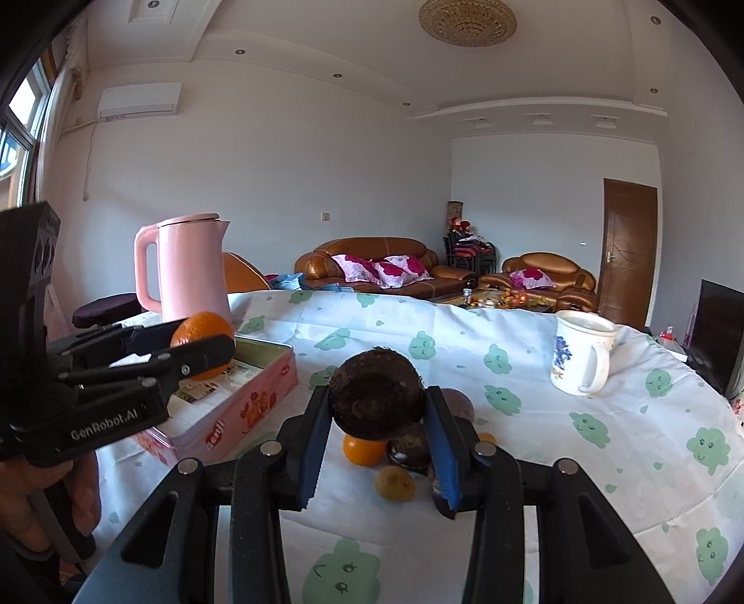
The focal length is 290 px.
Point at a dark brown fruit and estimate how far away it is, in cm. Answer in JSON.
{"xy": [377, 395], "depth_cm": 11.0}
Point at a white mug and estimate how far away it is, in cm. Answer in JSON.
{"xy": [581, 358], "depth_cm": 28.9}
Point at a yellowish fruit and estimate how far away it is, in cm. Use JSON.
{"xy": [395, 483], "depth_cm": 17.7}
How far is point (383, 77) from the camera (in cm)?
243.1
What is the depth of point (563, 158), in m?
2.972
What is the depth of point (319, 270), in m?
2.625
